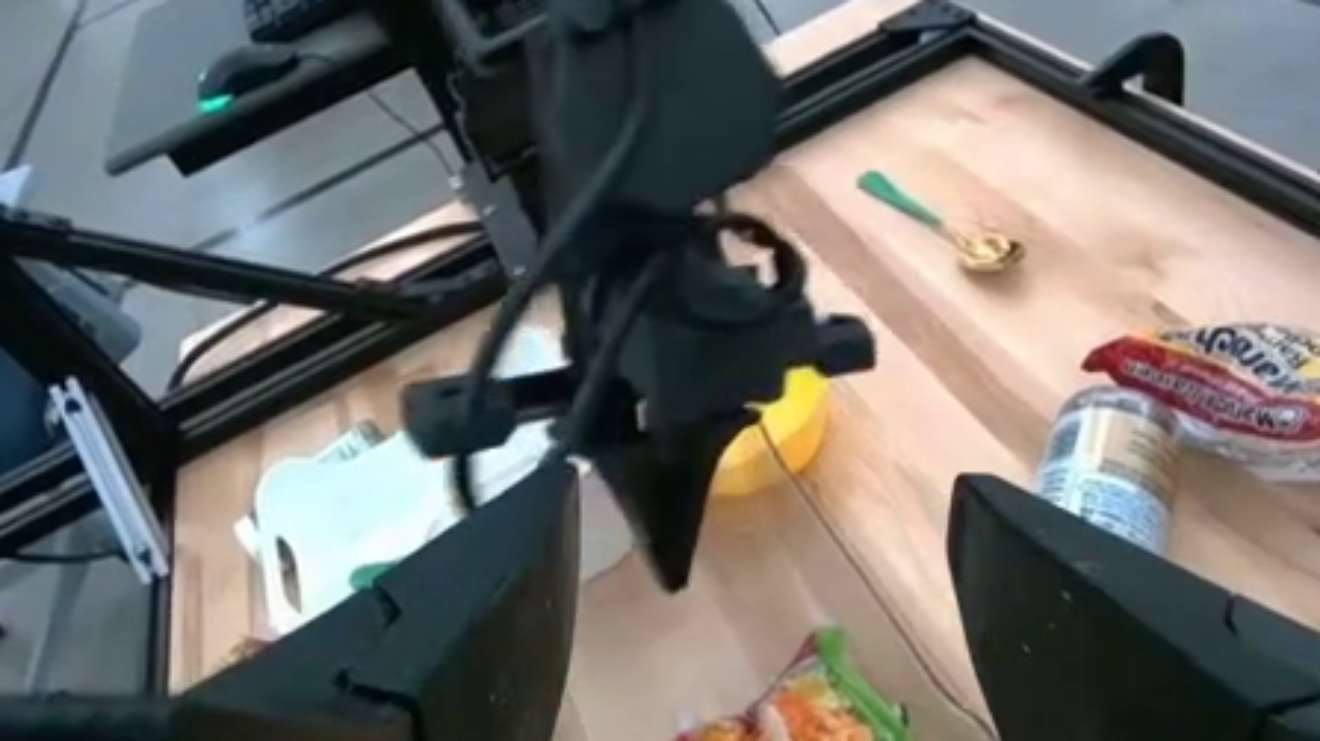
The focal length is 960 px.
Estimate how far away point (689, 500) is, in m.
0.369
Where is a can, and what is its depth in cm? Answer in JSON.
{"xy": [1108, 464], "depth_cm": 42.5}
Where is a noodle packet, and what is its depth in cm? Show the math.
Pixel: (1291, 402)
Endpoints: (1273, 480), (1316, 338)
Size in pixels = sqrt((1316 - 1273)**2 + (480 - 338)**2) = 148 px
True size ~ 6.6 cm
Depth = focal length * true size / size in pixels = 960 * 6.6 / 148 = 42.8 cm
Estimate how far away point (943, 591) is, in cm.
46.8
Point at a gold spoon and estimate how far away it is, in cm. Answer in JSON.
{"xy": [990, 252], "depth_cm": 61.2}
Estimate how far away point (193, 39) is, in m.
1.326
